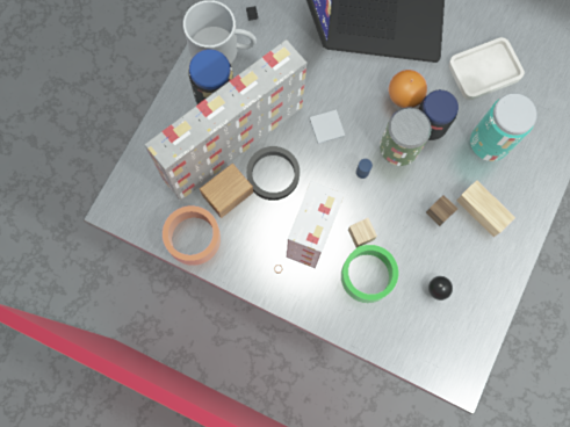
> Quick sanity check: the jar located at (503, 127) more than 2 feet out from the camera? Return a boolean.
True
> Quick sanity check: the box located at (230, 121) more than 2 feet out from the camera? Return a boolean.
True
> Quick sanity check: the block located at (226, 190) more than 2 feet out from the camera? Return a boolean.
True
